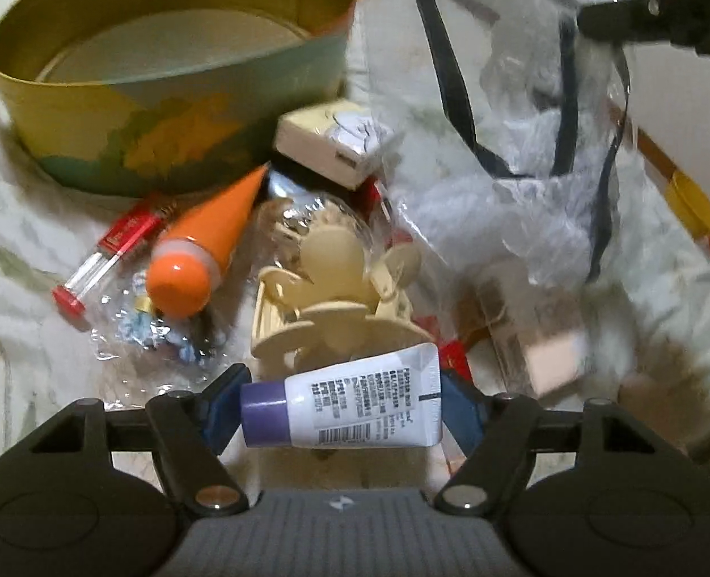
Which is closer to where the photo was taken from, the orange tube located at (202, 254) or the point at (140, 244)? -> the orange tube located at (202, 254)
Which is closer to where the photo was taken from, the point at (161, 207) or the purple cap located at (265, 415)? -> the purple cap located at (265, 415)
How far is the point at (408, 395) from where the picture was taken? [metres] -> 0.128 m
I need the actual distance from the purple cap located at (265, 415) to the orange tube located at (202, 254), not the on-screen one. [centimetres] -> 8.5 cm
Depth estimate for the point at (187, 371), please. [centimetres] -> 18.2 cm
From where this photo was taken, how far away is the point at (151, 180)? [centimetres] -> 22.9 cm
